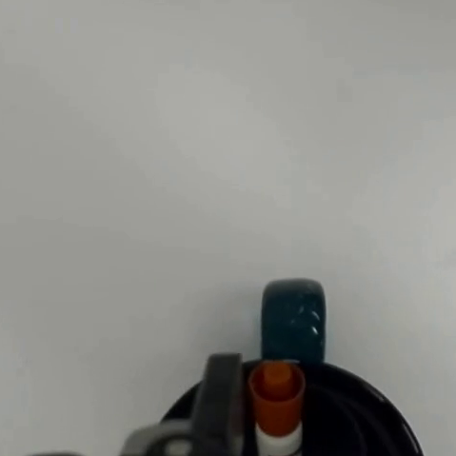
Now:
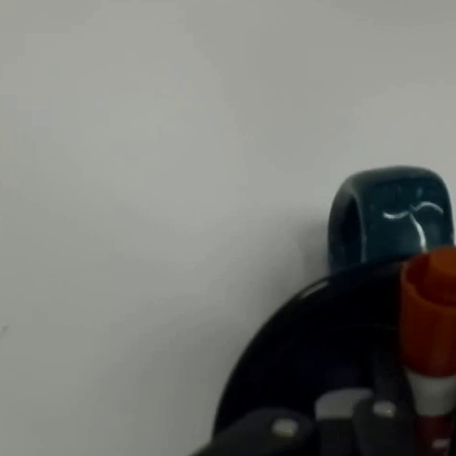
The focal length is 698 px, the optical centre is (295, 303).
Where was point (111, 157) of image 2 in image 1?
[111, 236]
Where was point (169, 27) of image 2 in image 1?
[161, 138]
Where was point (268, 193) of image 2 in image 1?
[226, 270]
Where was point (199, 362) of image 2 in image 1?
[164, 394]
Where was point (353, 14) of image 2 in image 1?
[303, 133]
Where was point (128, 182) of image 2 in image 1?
[122, 256]
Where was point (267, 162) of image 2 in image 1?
[227, 246]
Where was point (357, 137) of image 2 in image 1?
[298, 230]
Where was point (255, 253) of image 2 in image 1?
[213, 315]
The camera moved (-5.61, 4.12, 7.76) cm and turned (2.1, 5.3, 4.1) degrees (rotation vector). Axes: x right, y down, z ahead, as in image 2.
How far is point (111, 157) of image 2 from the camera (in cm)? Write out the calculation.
In image 1: (111, 236)
Lens distortion: small
Without the rotation = (111, 236) rotated by (-2.1, -5.3, -4.1) degrees = (37, 276)
Parallax in y = 276 - 157 = 119 px
Pixels from centre = 276 - 303 = -27 px
Depth = (focal length * move down - pixels from centre * move ahead) / parallax = (698 * 4.12 - (-27) * 7.76) / 119 = (2875.76 - (-209.52)) / 119 = 3085.28 / 119 = 25.9 cm
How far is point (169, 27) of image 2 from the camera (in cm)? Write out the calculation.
In image 1: (161, 138)
Lens distortion: small
Without the rotation = (161, 138) rotated by (-2.1, -5.3, -4.1) degrees = (83, 174)
Parallax in y = 174 - 27 = 147 px
Pixels from centre = 174 - 303 = -129 px
Depth = (focal length * move down - pixels from centre * move ahead) / parallax = (698 * 4.12 - (-129) * 7.76) / 147 = (2875.76 - (-1001.04)) / 147 = 3876.8 / 147 = 26.4 cm
